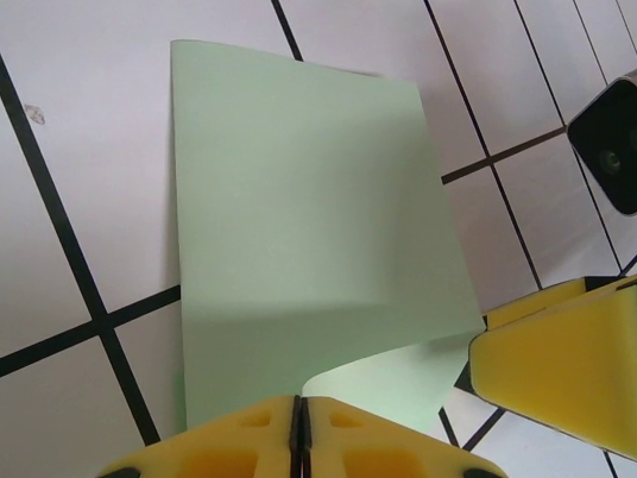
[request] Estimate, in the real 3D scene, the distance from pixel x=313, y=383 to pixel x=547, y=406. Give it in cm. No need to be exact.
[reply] 7
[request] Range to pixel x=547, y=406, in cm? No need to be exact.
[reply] 10
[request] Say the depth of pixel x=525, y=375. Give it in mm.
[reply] 110
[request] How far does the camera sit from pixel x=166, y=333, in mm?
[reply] 124
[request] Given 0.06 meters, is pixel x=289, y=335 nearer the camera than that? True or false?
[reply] False
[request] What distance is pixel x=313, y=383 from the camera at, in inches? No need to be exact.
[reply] 6
